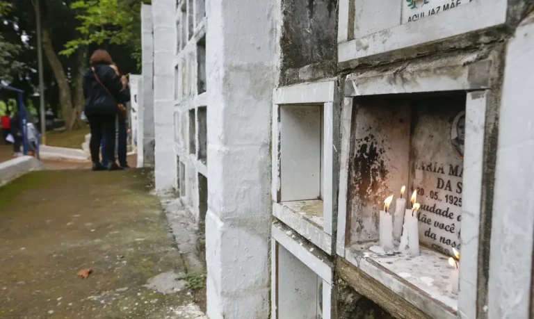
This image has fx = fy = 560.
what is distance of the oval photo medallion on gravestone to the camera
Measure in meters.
1.37 meters.
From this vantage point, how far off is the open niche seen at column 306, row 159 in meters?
1.83 meters.
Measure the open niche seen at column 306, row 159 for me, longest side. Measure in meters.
0.50 meters.
